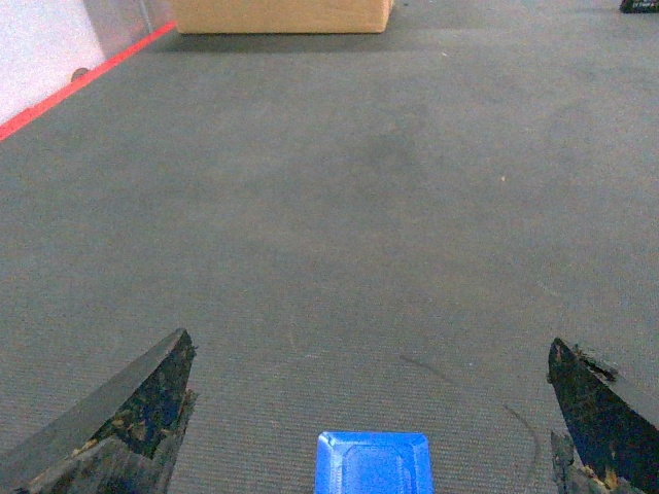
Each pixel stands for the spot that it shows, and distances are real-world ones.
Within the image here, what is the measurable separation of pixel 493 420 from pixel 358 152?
34.1 centimetres

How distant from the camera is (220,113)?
604 millimetres

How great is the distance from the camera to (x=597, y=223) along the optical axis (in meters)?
0.380

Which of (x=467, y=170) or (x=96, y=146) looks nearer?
(x=467, y=170)

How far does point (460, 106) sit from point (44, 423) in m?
0.579

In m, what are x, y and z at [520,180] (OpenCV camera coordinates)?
(0.193, -0.081, 0.439)

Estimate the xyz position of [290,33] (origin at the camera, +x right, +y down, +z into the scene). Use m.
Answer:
(-0.101, -0.477, 0.882)

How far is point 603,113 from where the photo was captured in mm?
555

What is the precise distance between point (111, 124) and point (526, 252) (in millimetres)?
575

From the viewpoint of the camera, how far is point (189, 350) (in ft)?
0.329

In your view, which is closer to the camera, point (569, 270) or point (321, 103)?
point (569, 270)

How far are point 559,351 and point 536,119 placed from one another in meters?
0.533

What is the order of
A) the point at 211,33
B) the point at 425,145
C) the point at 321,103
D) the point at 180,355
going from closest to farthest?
1. the point at 180,355
2. the point at 425,145
3. the point at 321,103
4. the point at 211,33

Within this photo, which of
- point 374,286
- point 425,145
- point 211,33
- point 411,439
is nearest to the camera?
point 411,439

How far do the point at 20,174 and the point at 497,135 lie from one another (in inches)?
22.95

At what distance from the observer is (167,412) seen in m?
0.087

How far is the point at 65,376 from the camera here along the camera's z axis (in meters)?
0.284

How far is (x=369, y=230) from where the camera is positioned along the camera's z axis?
1.268ft

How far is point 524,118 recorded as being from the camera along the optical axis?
0.550 meters

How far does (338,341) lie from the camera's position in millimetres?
294

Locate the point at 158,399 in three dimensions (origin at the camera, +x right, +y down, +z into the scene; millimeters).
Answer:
(-36, 29, 84)

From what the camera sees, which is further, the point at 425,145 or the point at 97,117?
the point at 97,117

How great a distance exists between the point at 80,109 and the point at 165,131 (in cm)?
18.4
